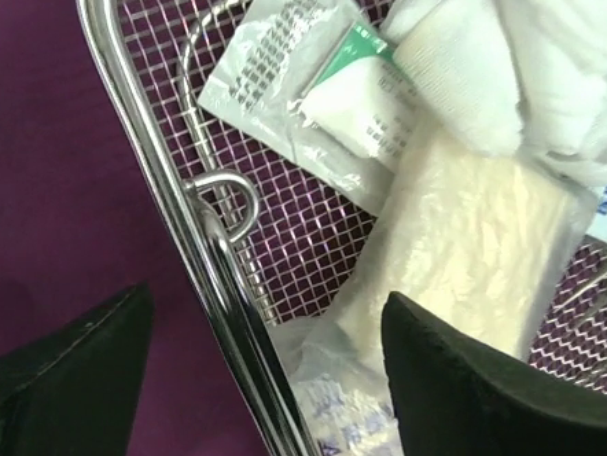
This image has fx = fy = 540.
What is the depth value of pixel x=175, y=47?

approximately 170mm

What is the depth value of pixel x=47, y=243?

approximately 167mm

What is the depth value of pixel x=217, y=208?

approximately 185mm

What is the depth value of pixel x=324, y=279?

approximately 207mm

